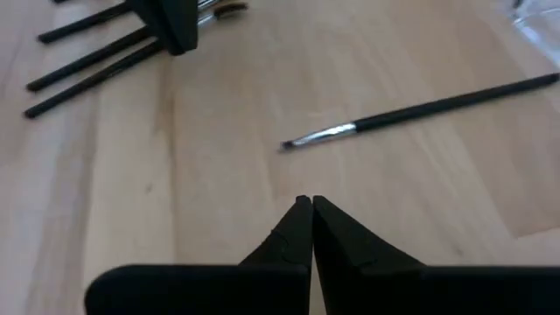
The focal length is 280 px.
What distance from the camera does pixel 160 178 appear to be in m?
0.14

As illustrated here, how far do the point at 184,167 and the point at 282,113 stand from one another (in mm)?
59

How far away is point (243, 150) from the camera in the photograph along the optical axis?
145 millimetres

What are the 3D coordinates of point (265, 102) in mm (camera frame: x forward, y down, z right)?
(156, -31, -9)

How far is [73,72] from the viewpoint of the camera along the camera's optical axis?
0.19 m

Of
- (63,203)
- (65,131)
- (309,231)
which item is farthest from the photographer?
(65,131)

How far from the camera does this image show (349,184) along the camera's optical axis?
13.0 centimetres

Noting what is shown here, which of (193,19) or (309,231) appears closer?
(309,231)

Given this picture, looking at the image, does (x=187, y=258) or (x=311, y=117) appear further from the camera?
(x=311, y=117)

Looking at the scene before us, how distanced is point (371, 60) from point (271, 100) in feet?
0.20

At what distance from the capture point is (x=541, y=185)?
0.12m

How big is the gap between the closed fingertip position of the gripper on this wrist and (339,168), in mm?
33

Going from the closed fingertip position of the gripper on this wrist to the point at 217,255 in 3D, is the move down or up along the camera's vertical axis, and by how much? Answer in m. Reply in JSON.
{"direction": "down", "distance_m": 0.024}

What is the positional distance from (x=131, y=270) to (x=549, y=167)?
0.526 feet

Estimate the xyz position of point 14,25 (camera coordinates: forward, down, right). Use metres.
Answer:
(0.224, -0.106, -0.214)

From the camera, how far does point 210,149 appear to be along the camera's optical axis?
0.15 m

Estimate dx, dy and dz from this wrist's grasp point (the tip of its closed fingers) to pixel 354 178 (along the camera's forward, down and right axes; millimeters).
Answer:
(21, -9, 23)

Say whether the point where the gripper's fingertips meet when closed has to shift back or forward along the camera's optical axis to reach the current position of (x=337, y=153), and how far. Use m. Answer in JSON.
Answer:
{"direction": "forward", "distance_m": 0.028}

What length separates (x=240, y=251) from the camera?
0.12 m

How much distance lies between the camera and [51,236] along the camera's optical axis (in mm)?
138

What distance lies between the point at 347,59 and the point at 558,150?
4.25 inches

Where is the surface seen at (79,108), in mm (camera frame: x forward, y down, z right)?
(173, -31, -126)

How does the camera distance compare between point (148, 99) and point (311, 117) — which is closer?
point (311, 117)

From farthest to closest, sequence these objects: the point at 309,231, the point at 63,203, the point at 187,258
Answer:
the point at 63,203 > the point at 187,258 > the point at 309,231

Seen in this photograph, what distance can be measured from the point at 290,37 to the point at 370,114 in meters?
0.07

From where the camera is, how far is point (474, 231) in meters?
0.11

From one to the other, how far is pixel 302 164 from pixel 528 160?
101 millimetres
